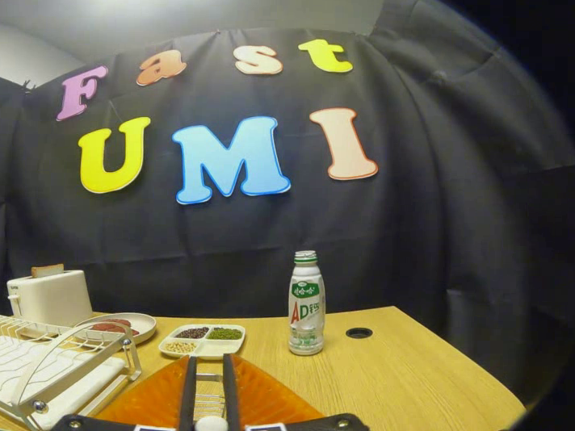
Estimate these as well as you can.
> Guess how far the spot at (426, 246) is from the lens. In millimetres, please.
749
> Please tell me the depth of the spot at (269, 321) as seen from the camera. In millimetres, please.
585
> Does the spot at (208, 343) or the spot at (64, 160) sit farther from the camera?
spot at (64, 160)
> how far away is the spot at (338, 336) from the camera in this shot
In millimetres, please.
470
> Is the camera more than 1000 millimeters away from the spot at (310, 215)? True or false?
false
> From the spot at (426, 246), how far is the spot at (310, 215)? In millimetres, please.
390
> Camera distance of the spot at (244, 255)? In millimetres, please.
738
